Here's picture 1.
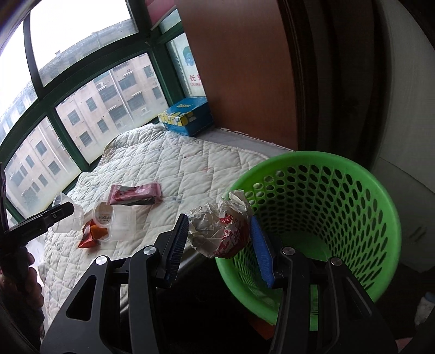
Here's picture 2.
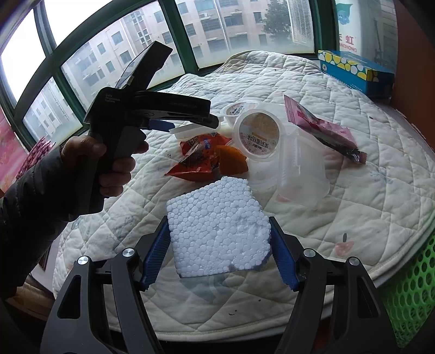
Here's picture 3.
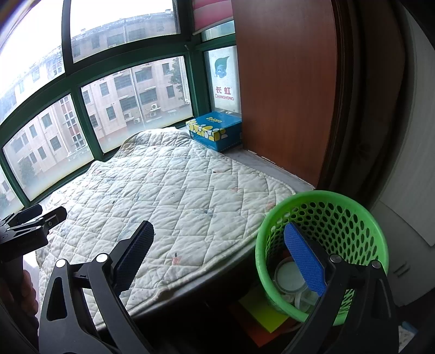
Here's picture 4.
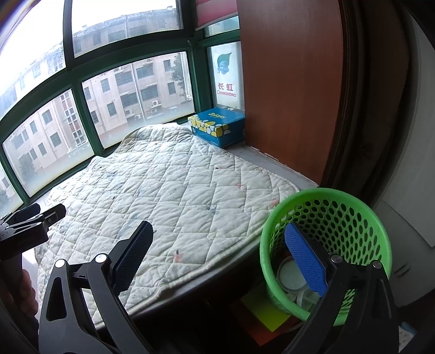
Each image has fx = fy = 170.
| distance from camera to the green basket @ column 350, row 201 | 273 mm |
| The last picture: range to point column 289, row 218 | 316 mm |
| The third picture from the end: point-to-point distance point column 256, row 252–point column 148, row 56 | 207 mm |
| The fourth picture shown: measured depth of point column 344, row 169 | 576 mm |
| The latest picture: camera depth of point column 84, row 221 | 369 mm |
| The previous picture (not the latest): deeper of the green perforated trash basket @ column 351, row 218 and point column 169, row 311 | The green perforated trash basket @ column 351, row 218 |
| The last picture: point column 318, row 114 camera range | 306 mm |
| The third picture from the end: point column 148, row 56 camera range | 138 mm |
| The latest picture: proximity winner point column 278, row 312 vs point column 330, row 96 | Point column 330, row 96 |
